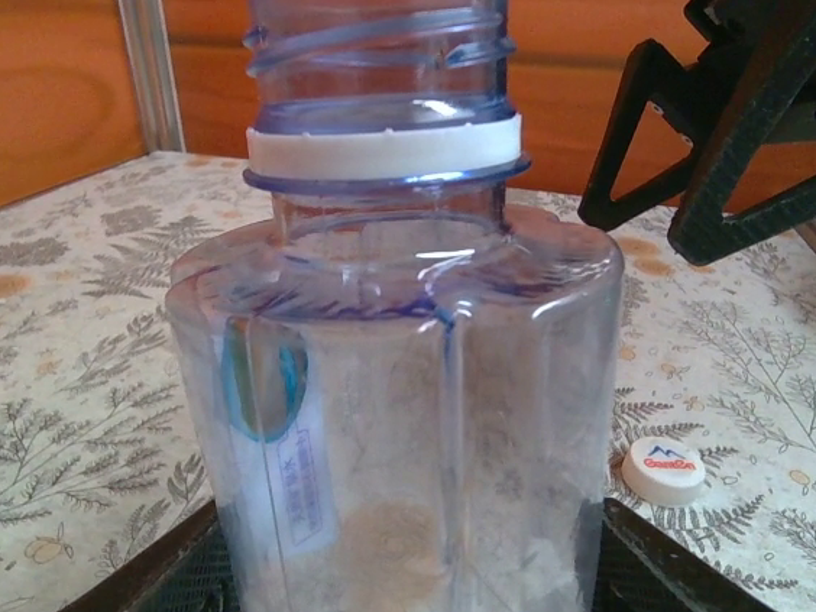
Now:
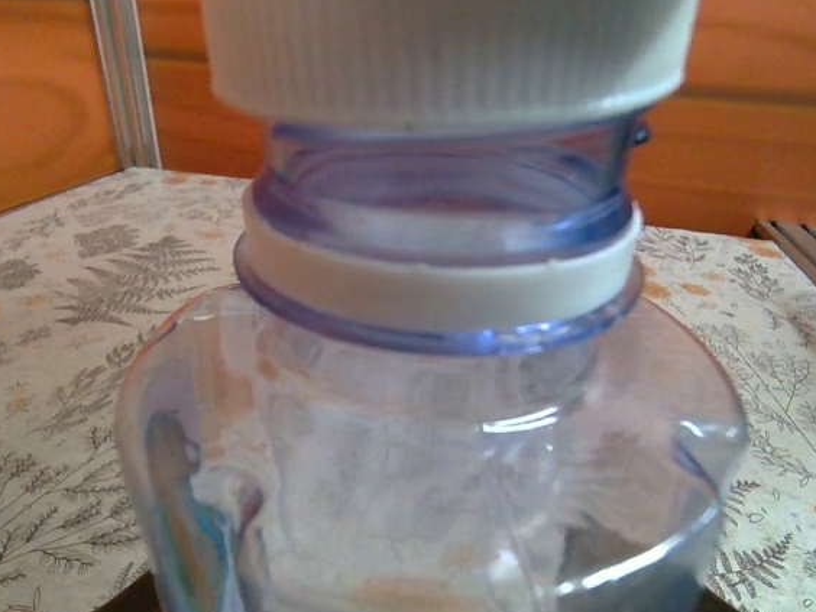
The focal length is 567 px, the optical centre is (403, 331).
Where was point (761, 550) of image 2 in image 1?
[731, 509]
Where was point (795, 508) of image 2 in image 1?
[770, 473]
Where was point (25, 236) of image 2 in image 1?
[56, 216]
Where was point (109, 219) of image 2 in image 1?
[134, 200]
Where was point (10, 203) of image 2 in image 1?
[43, 185]
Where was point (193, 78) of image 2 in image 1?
[214, 63]
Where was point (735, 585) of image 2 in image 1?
[701, 539]
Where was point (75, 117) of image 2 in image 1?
[103, 103]
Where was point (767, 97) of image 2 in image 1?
hidden
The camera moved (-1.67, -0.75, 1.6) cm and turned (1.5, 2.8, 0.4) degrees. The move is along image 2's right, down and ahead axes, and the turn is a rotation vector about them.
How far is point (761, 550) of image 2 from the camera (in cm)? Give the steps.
Same point in image 1: (731, 509)
Lens distortion: small
Corrected for the turn = (731, 509) rotated by (-1.5, -2.8, -0.4) degrees = (699, 518)
Disparity in x = 699 − 761 = -62 px
Pixels from centre = 699 − 403 = 296 px
Depth = (focal length × move right − pixels from centre × move ahead) / disparity = (567 × (-1.67) − 296 × 1.6) / (-62) = (-946.89 − 473.6) / (-62) = -1420.49 / (-62) = 22.9 cm
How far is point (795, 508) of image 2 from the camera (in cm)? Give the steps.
Same point in image 1: (770, 473)
Lens distortion: small
Corrected for the turn = (770, 473) rotated by (-1.5, -2.8, -0.4) degrees = (735, 482)
Disparity in x = 735 − 795 = -60 px
Pixels from centre = 735 − 403 = 332 px
Depth = (focal length × move right − pixels from centre × move ahead) / disparity = (567 × (-1.67) − 332 × 1.6) / (-60) = (-946.89 − 531.2) / (-60) = -1478.09 / (-60) = 24.6 cm
